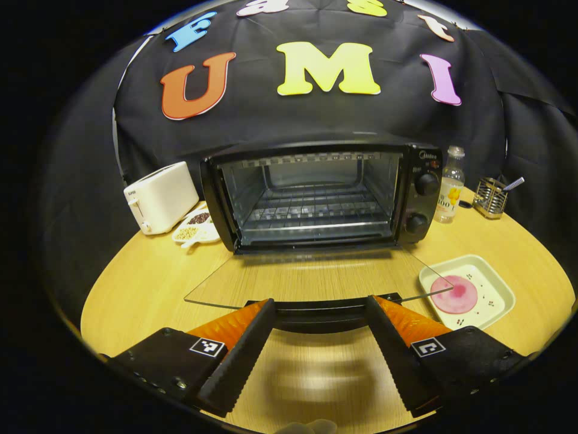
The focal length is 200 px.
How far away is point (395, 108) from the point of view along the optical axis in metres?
0.466

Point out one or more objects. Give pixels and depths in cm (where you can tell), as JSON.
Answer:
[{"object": "electric oven", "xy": [320, 193]}, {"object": "oven door", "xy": [301, 280], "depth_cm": 26.1}, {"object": "tabletop", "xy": [139, 283]}]

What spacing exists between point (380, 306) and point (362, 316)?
2.8 centimetres

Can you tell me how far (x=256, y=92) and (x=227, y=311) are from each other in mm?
650

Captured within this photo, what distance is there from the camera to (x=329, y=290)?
0.237m

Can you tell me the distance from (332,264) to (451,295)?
18.8cm

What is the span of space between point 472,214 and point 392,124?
404 millimetres

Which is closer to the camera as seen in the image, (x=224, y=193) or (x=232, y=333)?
(x=232, y=333)

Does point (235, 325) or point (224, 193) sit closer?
point (235, 325)

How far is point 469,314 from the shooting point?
0.128 metres

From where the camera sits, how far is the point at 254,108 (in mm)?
517

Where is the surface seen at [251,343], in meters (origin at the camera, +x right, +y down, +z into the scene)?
(-0.026, 0.082, 0.087)

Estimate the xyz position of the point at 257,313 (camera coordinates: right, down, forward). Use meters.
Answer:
(-0.024, 0.074, 0.118)

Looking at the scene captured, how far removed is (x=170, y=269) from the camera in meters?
0.320

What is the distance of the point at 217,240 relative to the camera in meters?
0.382

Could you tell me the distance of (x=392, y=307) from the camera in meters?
0.107

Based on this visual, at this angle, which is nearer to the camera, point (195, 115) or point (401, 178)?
point (401, 178)

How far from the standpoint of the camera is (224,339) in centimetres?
8.2
